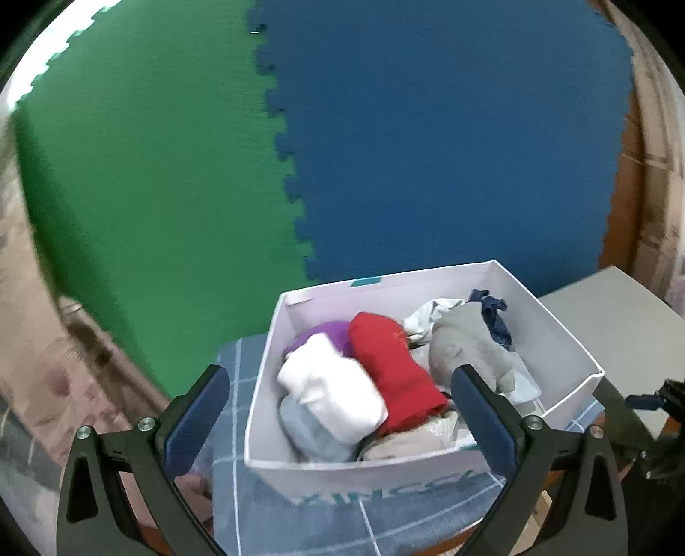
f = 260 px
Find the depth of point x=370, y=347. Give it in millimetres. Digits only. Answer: 226
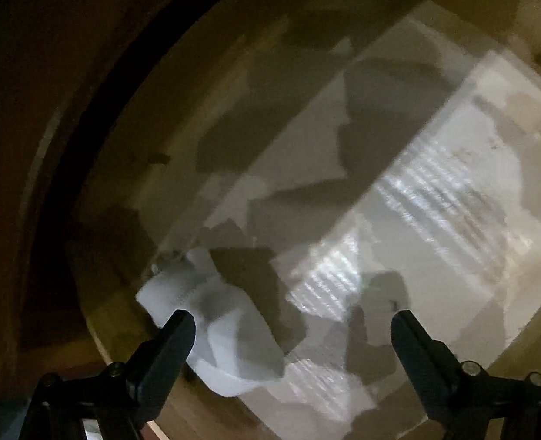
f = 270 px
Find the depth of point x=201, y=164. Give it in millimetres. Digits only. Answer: 157
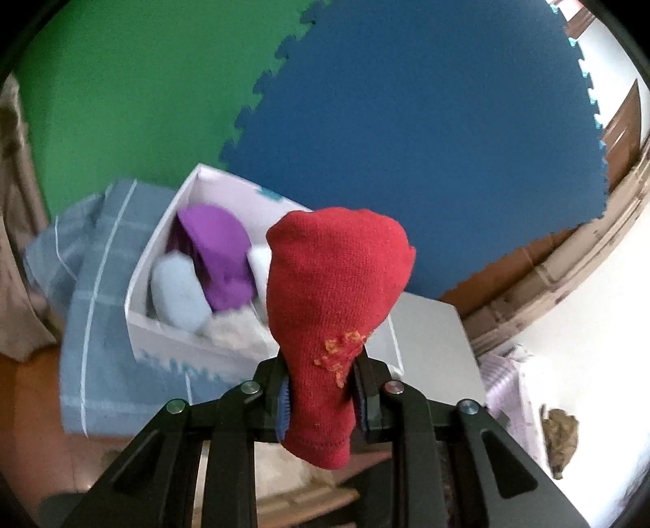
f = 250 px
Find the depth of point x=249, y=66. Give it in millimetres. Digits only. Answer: 271
